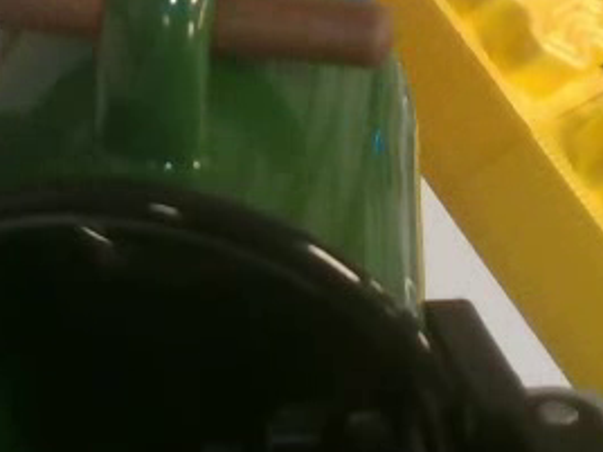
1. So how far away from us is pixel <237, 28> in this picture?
That's 17.7 centimeters.
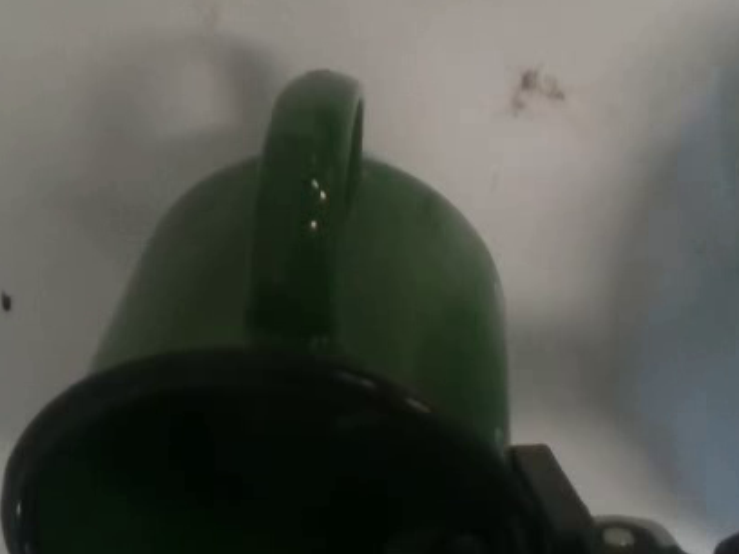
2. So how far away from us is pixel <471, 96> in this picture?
That's 22.4 centimeters.
